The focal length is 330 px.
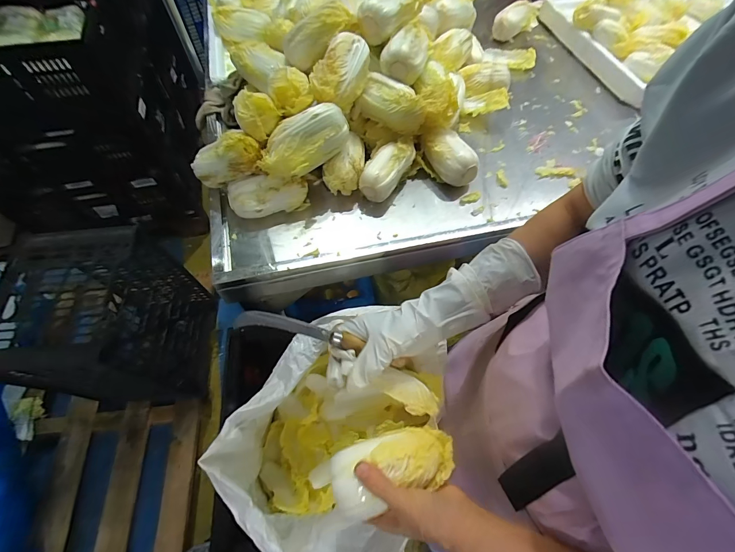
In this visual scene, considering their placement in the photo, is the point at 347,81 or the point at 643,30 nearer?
the point at 347,81

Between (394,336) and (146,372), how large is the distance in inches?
30.88

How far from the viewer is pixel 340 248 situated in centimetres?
57.6

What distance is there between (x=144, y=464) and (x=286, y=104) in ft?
3.733

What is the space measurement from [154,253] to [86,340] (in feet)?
1.018

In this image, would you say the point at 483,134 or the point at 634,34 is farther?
the point at 634,34

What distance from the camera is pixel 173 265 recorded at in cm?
99.0

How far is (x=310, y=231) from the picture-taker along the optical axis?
1.934 feet

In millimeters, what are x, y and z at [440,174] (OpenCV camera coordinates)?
(135, -189, 623)

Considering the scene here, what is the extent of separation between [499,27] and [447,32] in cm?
27.6

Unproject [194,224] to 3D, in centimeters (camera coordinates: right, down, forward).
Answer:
(-74.8, -22.2, 144.5)

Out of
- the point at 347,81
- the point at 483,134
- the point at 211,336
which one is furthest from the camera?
the point at 211,336

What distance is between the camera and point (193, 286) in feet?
3.597

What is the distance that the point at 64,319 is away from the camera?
3.606 ft

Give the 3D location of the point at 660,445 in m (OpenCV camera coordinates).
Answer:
(0.144, 0.083, 0.165)

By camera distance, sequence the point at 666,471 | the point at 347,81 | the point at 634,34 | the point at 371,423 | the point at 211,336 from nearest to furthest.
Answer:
the point at 666,471 < the point at 347,81 < the point at 371,423 < the point at 634,34 < the point at 211,336

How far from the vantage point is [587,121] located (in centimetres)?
77.2

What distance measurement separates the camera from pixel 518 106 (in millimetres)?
796

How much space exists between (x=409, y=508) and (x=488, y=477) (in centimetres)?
12.8

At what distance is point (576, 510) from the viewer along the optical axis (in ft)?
0.930

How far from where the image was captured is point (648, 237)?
0.202m

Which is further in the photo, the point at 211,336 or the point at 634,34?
the point at 211,336

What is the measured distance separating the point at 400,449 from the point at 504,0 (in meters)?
1.405
